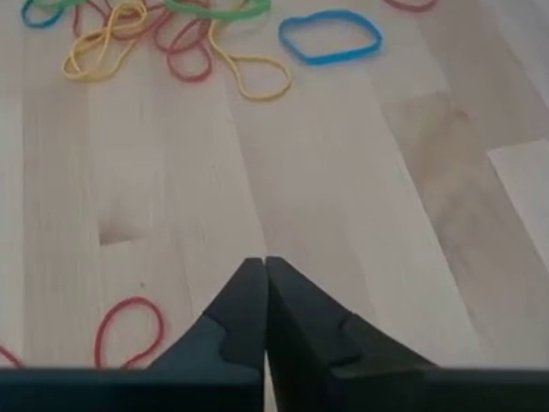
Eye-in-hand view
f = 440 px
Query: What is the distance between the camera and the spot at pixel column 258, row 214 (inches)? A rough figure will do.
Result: 10 inches.
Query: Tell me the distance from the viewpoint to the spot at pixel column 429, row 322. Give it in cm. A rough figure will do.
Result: 24 centimetres.
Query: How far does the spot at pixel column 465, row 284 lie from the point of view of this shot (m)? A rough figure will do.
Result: 0.25 metres.
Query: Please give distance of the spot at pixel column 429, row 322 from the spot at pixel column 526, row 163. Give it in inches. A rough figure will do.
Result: 5 inches.
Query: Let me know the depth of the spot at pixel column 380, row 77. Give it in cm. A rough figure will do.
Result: 30 centimetres.
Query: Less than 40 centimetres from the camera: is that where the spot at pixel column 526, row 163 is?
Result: Yes.
